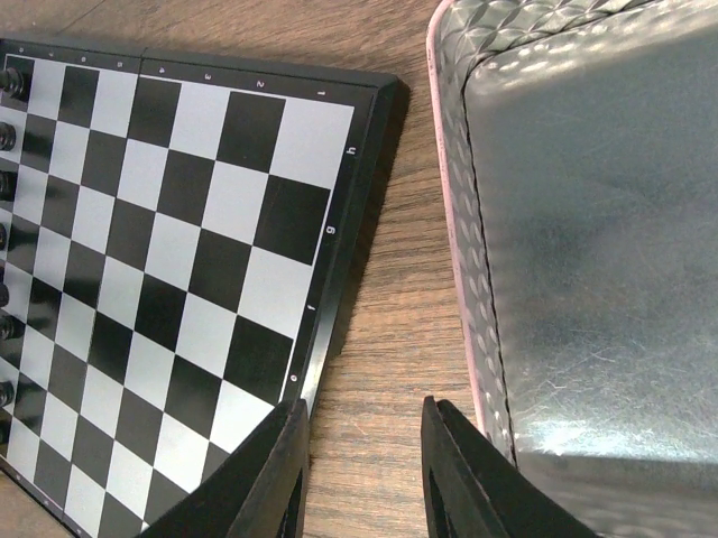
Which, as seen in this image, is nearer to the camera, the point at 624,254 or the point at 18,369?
the point at 624,254

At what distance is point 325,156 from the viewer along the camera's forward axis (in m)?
0.17

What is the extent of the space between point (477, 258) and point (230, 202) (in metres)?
0.11

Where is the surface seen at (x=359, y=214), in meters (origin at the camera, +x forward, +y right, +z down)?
(0.169, 0.001, -0.021)

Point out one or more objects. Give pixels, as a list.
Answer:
- pink tray (449,224)

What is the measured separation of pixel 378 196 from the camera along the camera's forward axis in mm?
176

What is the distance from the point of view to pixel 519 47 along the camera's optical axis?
0.15m

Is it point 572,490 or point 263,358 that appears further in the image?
point 263,358

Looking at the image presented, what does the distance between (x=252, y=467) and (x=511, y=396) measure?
120 millimetres

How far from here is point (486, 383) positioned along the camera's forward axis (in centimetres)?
13.0

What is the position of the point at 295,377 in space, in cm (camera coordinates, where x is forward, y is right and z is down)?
(18.2, -2.5, 4.5)

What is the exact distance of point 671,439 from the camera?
5.39 inches

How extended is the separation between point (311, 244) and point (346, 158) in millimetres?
37

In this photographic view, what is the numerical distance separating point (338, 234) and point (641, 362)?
4.45 inches

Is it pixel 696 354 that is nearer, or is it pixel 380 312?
pixel 696 354

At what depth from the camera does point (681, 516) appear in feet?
0.45

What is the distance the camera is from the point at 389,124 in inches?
6.58

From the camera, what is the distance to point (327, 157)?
17.4cm
